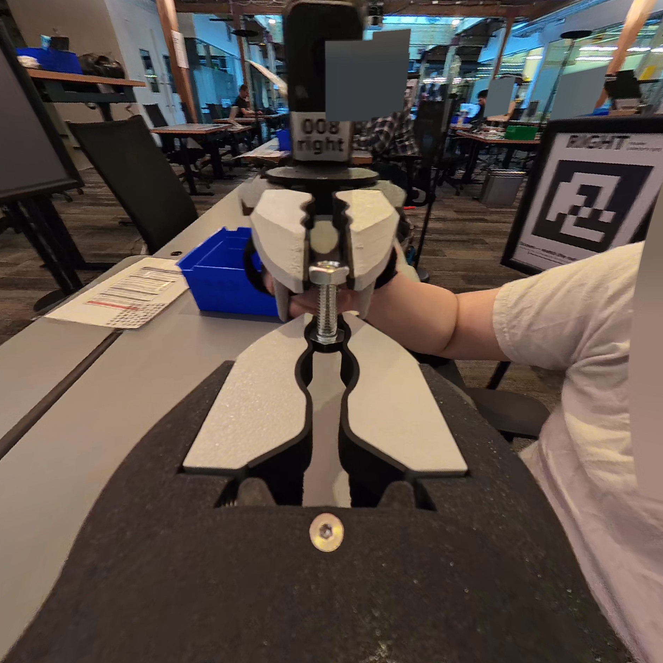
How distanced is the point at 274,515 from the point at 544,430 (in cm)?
40.2

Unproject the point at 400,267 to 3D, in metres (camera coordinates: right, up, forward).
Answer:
(0.178, 0.165, 0.729)

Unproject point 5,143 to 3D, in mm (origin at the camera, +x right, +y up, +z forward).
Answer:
(-716, 413, 623)

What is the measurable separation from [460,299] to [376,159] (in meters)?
1.91

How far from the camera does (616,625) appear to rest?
0.23 m

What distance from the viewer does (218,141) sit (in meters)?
4.36

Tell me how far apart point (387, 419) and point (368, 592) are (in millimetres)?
38

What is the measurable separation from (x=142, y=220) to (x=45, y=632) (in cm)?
127.2

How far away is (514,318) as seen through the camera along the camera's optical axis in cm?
33.3

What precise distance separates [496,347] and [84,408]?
54.5 centimetres

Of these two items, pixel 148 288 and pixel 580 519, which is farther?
pixel 148 288

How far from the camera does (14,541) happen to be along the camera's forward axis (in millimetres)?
260

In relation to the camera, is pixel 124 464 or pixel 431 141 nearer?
pixel 124 464

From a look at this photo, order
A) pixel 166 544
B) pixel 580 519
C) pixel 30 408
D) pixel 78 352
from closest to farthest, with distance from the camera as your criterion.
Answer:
pixel 166 544 < pixel 580 519 < pixel 30 408 < pixel 78 352

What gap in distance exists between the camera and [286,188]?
0.562 ft

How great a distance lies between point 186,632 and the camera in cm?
3.8

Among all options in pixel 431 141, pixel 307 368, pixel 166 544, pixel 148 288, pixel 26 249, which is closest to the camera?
pixel 166 544

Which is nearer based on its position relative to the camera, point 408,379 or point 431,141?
point 408,379

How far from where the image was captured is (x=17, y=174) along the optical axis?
0.65 meters

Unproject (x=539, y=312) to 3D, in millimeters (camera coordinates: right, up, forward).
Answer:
(232, 21, 316)

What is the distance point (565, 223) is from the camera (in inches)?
23.72

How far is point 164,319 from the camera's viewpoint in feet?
1.77

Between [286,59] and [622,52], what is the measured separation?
23.294ft
